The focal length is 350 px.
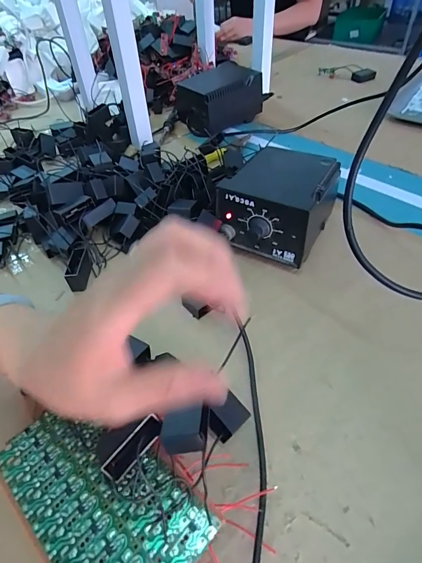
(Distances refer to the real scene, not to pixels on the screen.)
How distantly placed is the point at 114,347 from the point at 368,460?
0.23 metres

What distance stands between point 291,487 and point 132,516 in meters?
0.12

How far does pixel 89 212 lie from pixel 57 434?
27.1cm

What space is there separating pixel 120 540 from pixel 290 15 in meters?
1.46

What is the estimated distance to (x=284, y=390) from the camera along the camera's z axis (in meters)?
0.33

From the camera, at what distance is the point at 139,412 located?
192mm

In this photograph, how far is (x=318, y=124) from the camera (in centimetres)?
65.9

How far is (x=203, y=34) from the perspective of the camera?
2.576 ft

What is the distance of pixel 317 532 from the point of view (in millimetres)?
271

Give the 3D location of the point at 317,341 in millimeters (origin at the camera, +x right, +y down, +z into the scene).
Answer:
(105, 57, 367)

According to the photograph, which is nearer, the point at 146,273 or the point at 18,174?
the point at 146,273

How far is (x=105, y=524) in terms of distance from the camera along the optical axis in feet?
0.82

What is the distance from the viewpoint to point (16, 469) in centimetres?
27.5

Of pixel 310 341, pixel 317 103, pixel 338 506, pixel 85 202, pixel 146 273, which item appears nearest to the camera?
pixel 146 273

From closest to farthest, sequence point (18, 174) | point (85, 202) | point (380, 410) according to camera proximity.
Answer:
point (380, 410) → point (85, 202) → point (18, 174)

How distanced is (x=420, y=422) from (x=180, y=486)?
20.2cm

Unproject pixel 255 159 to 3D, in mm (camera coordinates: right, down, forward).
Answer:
(58, -163, 455)

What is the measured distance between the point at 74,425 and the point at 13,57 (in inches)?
38.85

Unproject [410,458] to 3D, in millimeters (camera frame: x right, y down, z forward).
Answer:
(154, 134, 300)

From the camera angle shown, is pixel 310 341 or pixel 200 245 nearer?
pixel 200 245

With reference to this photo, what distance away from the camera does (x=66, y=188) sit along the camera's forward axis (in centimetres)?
46.1

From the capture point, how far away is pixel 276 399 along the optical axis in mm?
326

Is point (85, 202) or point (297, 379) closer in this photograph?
point (297, 379)
